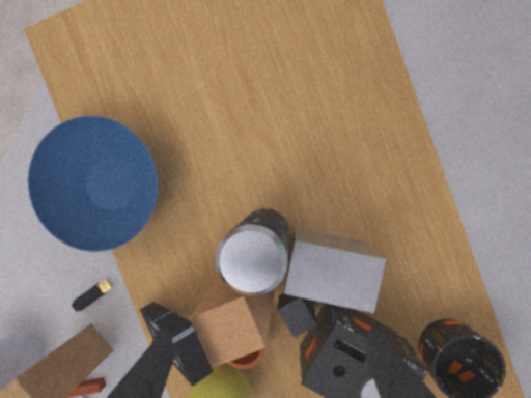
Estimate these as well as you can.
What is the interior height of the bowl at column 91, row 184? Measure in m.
0.04 m
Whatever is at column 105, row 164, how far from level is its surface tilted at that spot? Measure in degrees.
1 degree
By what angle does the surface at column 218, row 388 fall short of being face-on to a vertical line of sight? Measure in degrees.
50 degrees
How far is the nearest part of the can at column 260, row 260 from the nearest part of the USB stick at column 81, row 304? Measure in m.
0.16 m
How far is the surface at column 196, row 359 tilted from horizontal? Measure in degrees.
35 degrees
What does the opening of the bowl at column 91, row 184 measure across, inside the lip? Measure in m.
0.14 m
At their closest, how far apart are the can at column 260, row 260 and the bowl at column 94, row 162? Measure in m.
0.09 m
